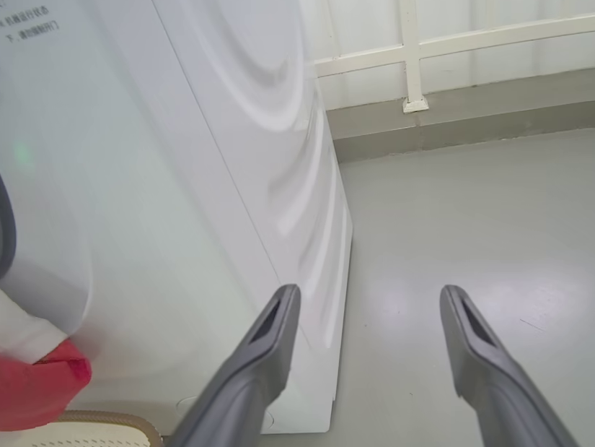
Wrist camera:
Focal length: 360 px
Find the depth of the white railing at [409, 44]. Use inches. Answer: 34.5 inches.
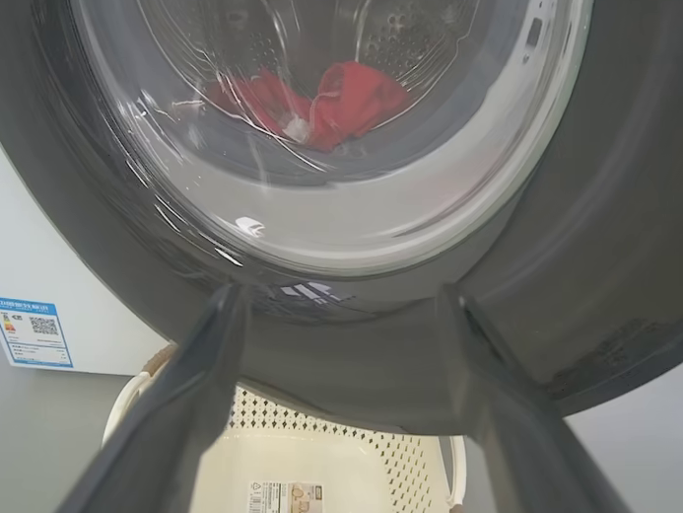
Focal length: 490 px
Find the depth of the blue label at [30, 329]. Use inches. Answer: 21.0 inches.
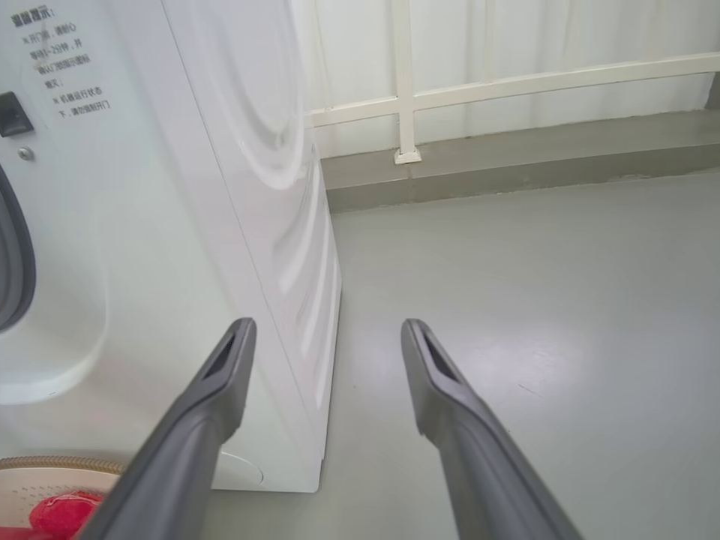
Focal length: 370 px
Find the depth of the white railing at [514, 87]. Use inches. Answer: 37.2 inches.
